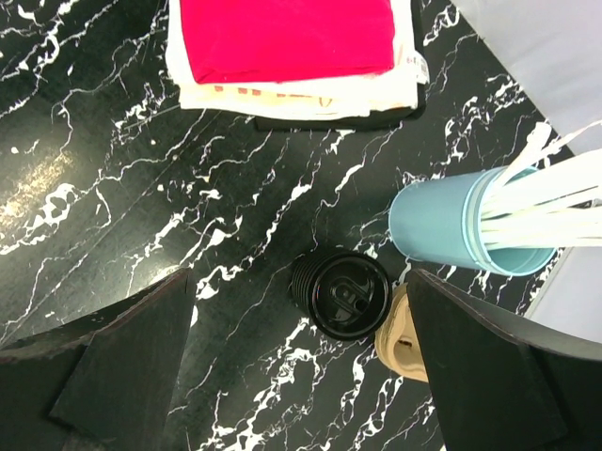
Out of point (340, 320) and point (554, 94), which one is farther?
point (554, 94)

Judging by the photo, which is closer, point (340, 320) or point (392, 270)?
point (340, 320)

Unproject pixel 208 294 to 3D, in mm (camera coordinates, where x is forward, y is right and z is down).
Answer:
(411, -108, 73)

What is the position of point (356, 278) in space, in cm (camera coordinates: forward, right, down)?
(38.3, 5.3, 5.1)

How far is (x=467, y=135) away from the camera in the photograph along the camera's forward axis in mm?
514

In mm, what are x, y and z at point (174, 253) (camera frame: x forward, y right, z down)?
(400, -141, 26)

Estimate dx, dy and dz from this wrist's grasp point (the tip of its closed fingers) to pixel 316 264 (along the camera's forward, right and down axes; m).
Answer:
(0.225, 0.014, 0.016)

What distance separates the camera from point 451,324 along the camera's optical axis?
10.7 centimetres

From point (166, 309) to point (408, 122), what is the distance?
17.39 inches

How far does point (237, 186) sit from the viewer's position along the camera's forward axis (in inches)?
16.50

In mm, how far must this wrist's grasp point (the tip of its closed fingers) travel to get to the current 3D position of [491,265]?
262

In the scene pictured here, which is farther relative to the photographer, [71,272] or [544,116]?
[544,116]

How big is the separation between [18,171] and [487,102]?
581 mm

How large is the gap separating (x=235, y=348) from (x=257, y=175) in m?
0.200

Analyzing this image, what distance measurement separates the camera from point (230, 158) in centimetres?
41.6

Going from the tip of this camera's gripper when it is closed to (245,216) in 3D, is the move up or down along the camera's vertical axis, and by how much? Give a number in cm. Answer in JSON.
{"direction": "up", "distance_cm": 3.4}

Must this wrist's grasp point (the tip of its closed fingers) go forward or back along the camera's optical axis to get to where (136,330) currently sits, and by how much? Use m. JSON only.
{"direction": "back", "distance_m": 0.052}

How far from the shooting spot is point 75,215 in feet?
1.215

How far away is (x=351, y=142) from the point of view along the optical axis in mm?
460

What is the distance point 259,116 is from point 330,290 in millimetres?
212

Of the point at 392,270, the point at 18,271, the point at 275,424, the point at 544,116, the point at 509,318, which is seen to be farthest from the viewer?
the point at 544,116

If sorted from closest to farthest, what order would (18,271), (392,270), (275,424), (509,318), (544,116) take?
(509,318), (18,271), (275,424), (392,270), (544,116)

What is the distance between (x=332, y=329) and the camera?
0.365 metres

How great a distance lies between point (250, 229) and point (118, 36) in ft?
0.804

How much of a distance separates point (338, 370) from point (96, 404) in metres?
0.415

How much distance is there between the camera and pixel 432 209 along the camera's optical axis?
39.8cm

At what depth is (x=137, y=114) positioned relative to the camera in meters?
0.386
